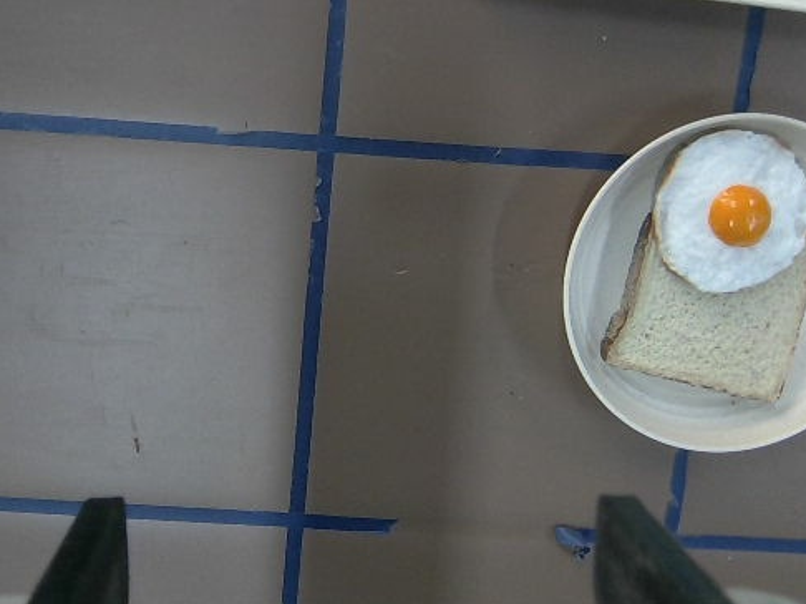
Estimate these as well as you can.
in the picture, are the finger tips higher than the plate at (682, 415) No.
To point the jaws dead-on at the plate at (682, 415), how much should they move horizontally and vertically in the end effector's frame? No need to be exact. The sideways and vertical offset from the gripper's axis to the plate at (682, 415) is 22 cm to the right and 8 cm down.
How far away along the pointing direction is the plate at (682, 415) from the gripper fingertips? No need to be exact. Approximately 30 cm.
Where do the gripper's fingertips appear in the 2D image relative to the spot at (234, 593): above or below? In the 2D image, the gripper's fingertips are above the spot at (234, 593).
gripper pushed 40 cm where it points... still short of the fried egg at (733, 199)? No.
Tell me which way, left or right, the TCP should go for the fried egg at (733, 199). Pretty sure it's right.
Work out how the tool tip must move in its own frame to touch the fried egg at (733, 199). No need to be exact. Shift 23 cm to the right, 5 cm up and 27 cm forward.
